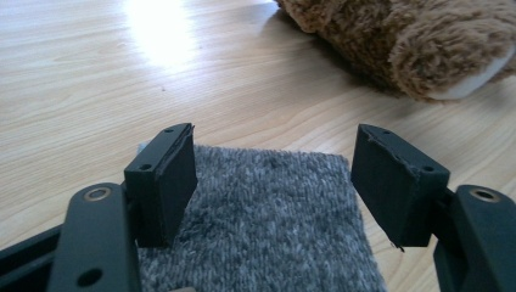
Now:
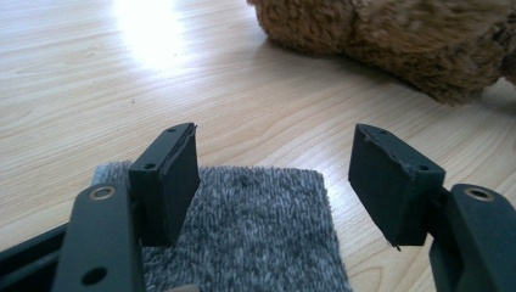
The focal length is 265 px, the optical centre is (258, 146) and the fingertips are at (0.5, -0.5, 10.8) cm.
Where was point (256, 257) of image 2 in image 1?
[286, 230]
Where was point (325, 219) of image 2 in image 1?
[351, 198]
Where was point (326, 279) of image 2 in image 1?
[352, 252]
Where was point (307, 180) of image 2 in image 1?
[333, 163]
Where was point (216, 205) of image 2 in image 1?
[249, 182]
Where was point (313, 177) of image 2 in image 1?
[338, 160]
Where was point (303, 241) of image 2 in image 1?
[330, 218]
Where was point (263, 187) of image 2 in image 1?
[291, 169]
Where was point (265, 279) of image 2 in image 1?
[297, 249]
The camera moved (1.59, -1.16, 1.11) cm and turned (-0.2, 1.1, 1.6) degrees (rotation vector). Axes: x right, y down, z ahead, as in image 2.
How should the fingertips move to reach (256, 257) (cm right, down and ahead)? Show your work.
Match in image 1: (286, 230)
Lens distortion: small
With the camera's turn undone = (286, 230) rotated by (0.2, -1.1, -1.6) degrees = (283, 228)
Disparity in y = 228 - 257 = -29 px
Pixels from centre = 228 - 146 = 82 px
Depth = (focal length · move down - pixels from centre · move ahead) / disparity = (265 · (-1.16) - 82 · 1.11) / (-29) = (-307.4 - 91.02) / (-29) = -398.42 / (-29) = 13.7 cm
Right of the camera = (x - centre x) · depth / focal length = (256 - 258) · 13.7 / 265 = -0.1 cm
Down from the camera = (y - centre y) · depth / focal length = (257 - 146) · 13.7 / 265 = 5.7 cm
Offset = (right, down, depth) - fingertips = (-0.1, 5.7, 13.7) - (0.5, -0.5, 10.8) = (-0.6, 6.2, 2.9) cm
Would closing now pinch that exact spot? no
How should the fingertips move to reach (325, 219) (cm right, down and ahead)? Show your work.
Match in image 1: (351, 198)
Lens distortion: small
With the camera's turn undone = (351, 198) rotated by (0.2, -1.1, -1.6) degrees = (347, 194)
Disparity in y = 194 - 219 = -25 px
Pixels from centre = 194 - 146 = 48 px
Depth = (focal length · move down - pixels from centre · move ahead) / disparity = (265 · (-1.16) - 48 · 1.11) / (-25) = (-307.4 - 53.28) / (-25) = -360.68 / (-25) = 14.4 cm
Right of the camera = (x - centre x) · depth / focal length = (325 - 258) · 14.4 / 265 = 3.6 cm
Down from the camera = (y - centre y) · depth / focal length = (219 - 146) · 14.4 / 265 = 4.0 cm
Offset = (right, down, depth) - fingertips = (3.6, 4.0, 14.4) - (0.5, -0.5, 10.8) = (3.1, 4.5, 3.6) cm
Would closing now pinch that exact spot? no
